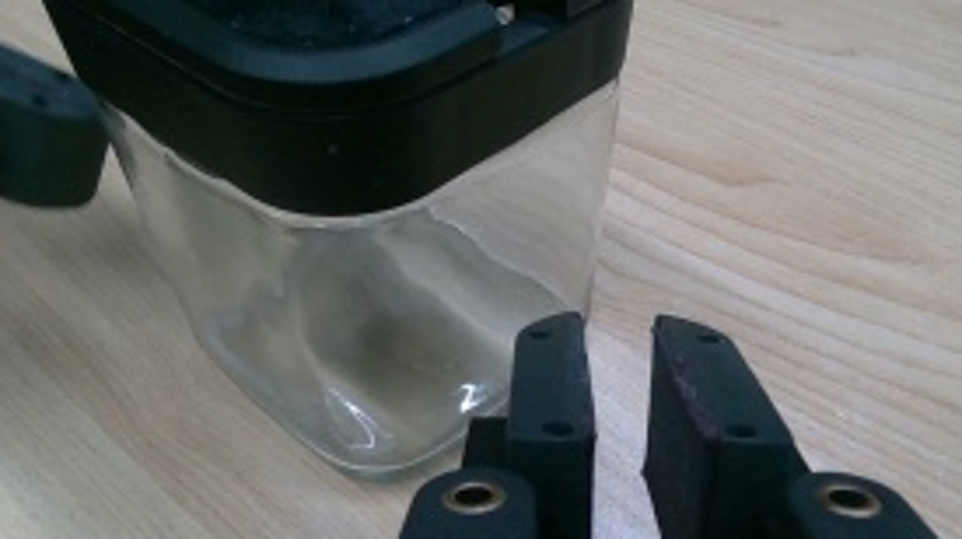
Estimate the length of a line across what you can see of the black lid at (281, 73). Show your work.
Actual size ~ 8.5 cm
Edges: (82, 73), (613, 73)
Apparent size = 613 - 82 = 531 px
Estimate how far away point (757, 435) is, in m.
0.07
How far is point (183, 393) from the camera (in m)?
0.16
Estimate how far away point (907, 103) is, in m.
0.26
